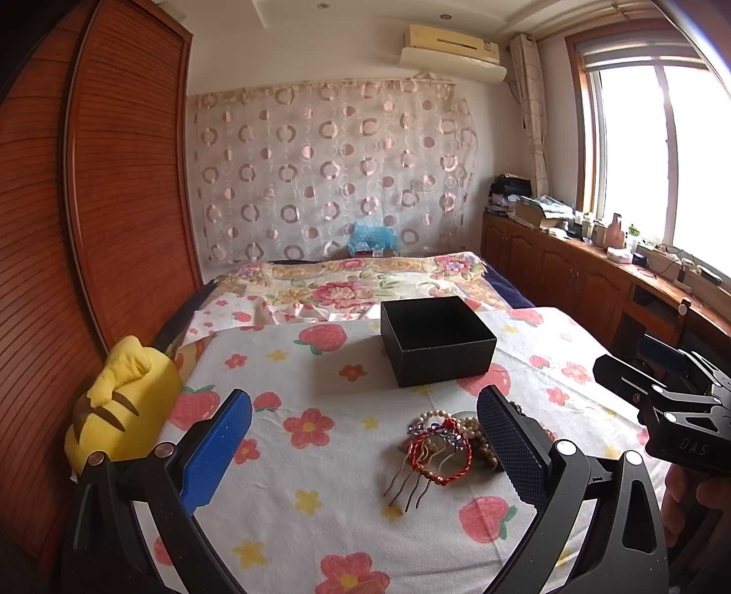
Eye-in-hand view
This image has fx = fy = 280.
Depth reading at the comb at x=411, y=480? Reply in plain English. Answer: Approximately 22.1 centimetres.
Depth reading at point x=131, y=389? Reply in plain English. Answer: Approximately 40.8 centimetres.
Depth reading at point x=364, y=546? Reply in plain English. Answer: Approximately 16.5 centimetres.
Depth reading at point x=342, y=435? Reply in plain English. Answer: Approximately 27.2 centimetres.
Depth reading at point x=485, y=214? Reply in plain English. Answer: Approximately 213.6 centimetres.
